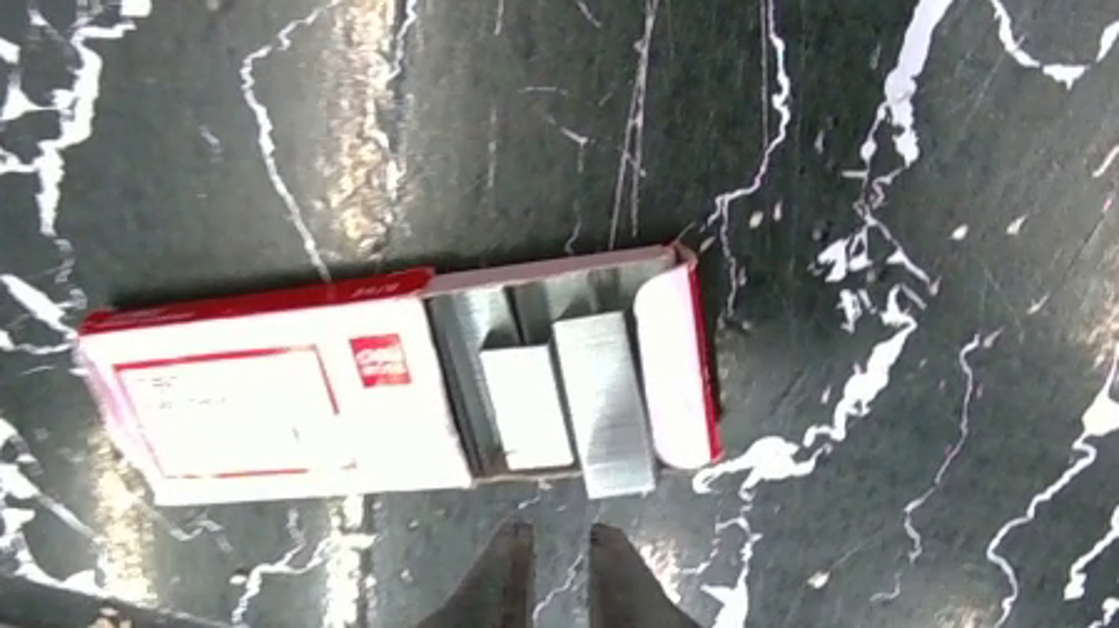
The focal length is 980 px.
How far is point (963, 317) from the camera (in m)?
0.16
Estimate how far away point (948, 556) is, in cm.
18.6
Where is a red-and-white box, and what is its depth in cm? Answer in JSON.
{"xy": [307, 392], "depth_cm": 17.5}
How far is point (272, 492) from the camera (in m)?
0.19
